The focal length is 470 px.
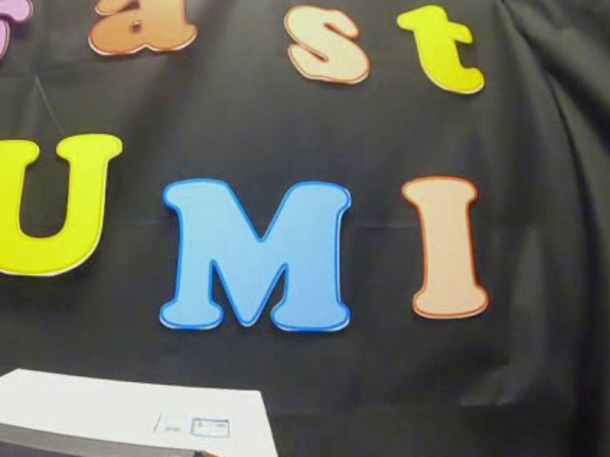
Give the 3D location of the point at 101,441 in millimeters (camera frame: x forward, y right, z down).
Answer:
(408, -195, 259)

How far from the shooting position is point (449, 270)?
2.979 ft

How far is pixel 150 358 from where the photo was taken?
755mm

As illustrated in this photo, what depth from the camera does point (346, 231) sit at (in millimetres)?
885

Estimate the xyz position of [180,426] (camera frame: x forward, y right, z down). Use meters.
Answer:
(0.492, -0.130, 0.265)

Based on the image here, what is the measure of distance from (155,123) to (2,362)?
0.606 metres

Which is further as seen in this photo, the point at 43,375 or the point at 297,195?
the point at 297,195

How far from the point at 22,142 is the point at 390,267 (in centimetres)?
76.8

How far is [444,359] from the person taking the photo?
34.11 inches

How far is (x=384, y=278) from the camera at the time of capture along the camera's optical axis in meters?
0.880

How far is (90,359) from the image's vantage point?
2.379 ft

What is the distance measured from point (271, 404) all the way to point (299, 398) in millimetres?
52

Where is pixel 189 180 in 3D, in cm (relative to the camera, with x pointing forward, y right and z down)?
(83.8, -21.1, -10.0)

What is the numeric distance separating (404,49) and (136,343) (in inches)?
36.72

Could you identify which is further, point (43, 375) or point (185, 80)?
point (185, 80)

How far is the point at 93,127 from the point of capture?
2.672 feet

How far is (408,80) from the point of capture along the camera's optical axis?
0.995 m

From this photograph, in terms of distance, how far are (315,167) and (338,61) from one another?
0.293m

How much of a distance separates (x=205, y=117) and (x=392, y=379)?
662mm

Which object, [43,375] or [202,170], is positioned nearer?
[43,375]

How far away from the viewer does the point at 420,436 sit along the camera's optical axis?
826mm
